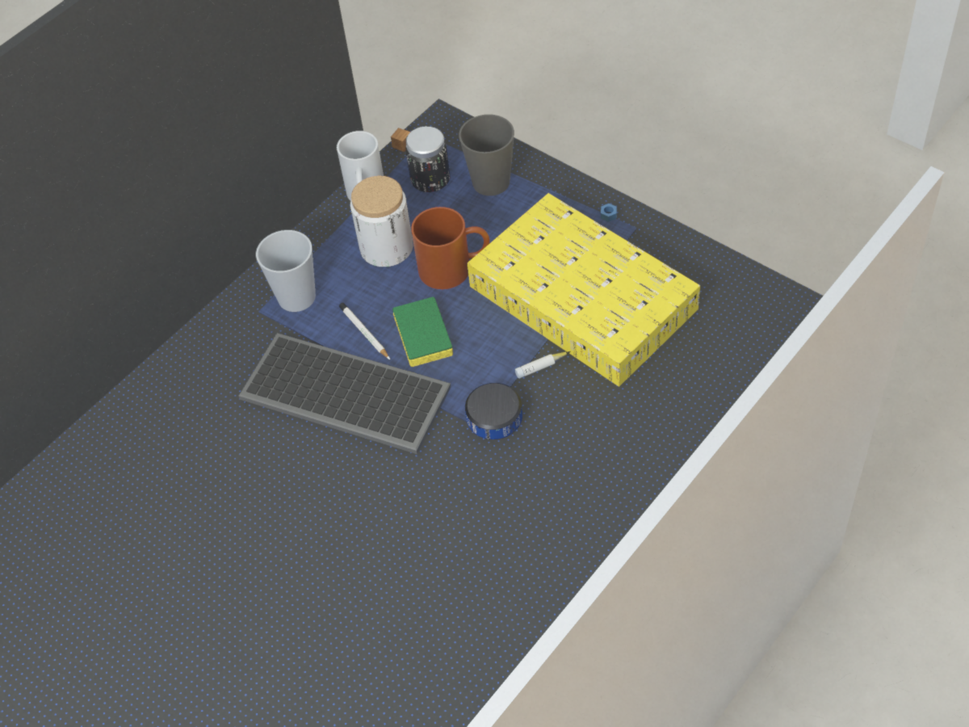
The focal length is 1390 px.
> Looking at this photo, what's the depth of the box at (584, 287)?
Options: 2.2 meters | 3.2 meters | 4.7 meters | 6.8 meters
2.2 meters
> what's the real distance the box at (584, 287) to the jar at (427, 159)
Options: 0.2 meters | 0.4 meters | 0.1 meters
0.4 meters
> Compared with point (562, 233), is point (940, 531) farther from the camera?
Options: No | Yes
Yes
> From where this photo was taken, how far away is point (570, 224)?
Options: 3.4 meters | 2.2 meters | 1.0 meters | 1.5 meters
2.2 meters
> Is the pencil at (363, 329) less than 1 meter from the camera?
Options: Yes | No
No
> how far between the mug at (358, 158) and the pencil at (363, 329)
Options: 0.3 meters | 0.9 meters | 1.5 meters | 0.5 meters
0.3 meters
> Is distance camera to the jar at (427, 159) smaller than 5 meters?
Options: Yes | No
Yes
> Which is closest to the camera between the mug at (358, 158) and point (146, 567)?
Options: point (146, 567) | the mug at (358, 158)
point (146, 567)
